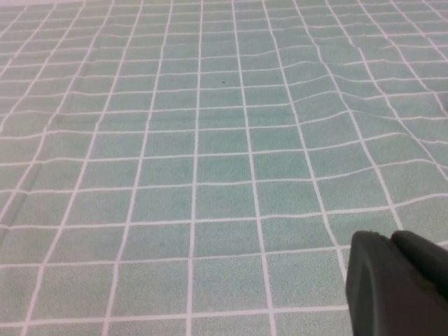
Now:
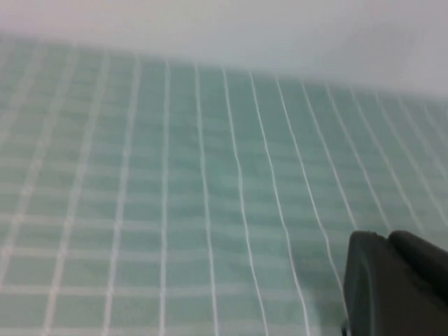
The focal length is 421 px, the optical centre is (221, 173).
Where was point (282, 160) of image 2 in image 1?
[405, 40]
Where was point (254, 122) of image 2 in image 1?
[364, 19]
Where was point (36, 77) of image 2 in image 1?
[143, 23]
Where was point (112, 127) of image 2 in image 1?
[218, 42]
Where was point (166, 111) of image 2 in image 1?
[269, 25]
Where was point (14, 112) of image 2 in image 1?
[128, 45]
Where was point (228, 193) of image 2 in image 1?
[350, 68]
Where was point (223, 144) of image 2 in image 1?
[335, 37]
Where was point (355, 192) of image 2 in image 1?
out of view
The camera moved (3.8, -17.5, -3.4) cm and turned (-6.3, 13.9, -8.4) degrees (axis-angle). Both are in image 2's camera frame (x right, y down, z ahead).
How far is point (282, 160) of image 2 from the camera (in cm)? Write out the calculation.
Same point in image 1: (405, 40)
Lens distortion: small
Corrected for the turn = (405, 40) rotated by (6.3, -13.9, 8.4) degrees = (317, 20)
Parallax in y = 20 − 160 = -140 px
Pixels from centre = 20 − 173 = -153 px
Depth = (focal length × move down − pixels from centre × move ahead) ÷ parallax = (421 × (-17.5) − (-153) × (-3.4)) ÷ (-140) = (-7367.5 − 520.2) ÷ (-140) = -7887.7 ÷ (-140) = 56.3 cm
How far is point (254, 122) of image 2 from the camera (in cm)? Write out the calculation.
Same point in image 1: (364, 19)
Lens distortion: small
Corrected for the turn = (364, 19) rotated by (6.3, -13.9, 8.4) degrees = (284, -10)
Parallax in y = -10 − 122 = -132 px
Pixels from centre = -10 − 173 = -183 px
Depth = (focal length × move down − pixels from centre × move ahead) ÷ parallax = (421 × (-17.5) − (-183) × (-3.4)) ÷ (-132) = (-7367.5 − 622.2) ÷ (-132) = -7989.7 ÷ (-132) = 60.5 cm
